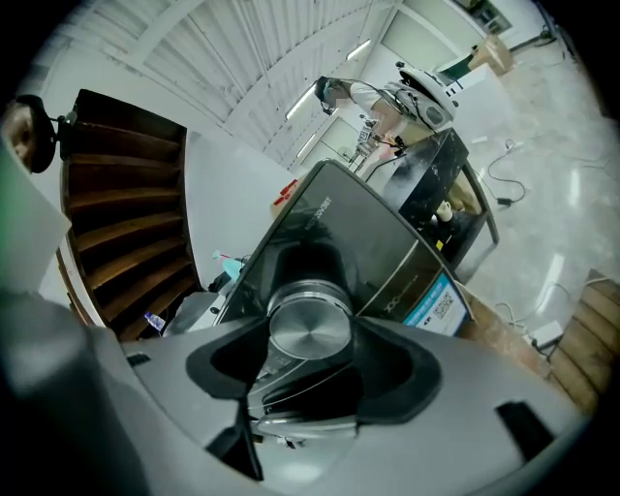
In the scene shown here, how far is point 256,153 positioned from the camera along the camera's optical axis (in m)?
1.89

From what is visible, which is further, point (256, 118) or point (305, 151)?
point (305, 151)

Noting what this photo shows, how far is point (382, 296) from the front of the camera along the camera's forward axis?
107mm

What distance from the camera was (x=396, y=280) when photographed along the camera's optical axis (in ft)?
0.34

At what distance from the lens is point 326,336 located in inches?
4.03

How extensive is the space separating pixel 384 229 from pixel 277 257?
0.08 m

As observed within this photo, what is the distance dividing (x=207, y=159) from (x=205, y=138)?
27.8 centimetres

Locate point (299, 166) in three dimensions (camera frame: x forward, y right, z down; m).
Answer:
(5.867, -0.414, -3.384)

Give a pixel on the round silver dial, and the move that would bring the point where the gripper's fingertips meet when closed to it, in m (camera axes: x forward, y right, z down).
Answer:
(311, 327), offset (-0.014, 0.008, 0.004)

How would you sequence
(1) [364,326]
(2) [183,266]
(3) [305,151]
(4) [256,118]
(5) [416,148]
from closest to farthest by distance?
(1) [364,326], (5) [416,148], (2) [183,266], (4) [256,118], (3) [305,151]

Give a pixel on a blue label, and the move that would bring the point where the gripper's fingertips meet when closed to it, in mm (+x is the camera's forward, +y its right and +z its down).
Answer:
[437, 302], offset (3, 131, 3)

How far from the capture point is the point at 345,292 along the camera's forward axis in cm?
10.5

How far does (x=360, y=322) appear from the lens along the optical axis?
0.08 m

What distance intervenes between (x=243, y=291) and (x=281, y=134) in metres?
4.79

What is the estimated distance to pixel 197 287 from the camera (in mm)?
1655

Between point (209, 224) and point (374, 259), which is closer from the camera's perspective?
point (374, 259)

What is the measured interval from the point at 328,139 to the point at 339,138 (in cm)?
48.8

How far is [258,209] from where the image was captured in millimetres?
1545

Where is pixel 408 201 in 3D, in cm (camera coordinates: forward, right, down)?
(46.6, 36.1, -15.6)
